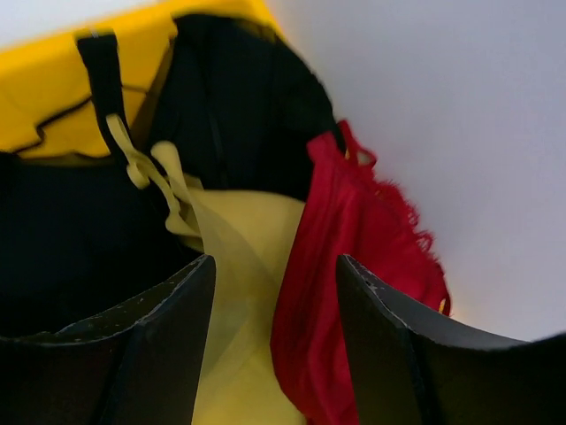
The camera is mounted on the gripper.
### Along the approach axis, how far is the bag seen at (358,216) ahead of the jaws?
Something like 40 mm.

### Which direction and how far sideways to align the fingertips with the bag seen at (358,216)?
For the bag seen at (358,216): 45 mm right.

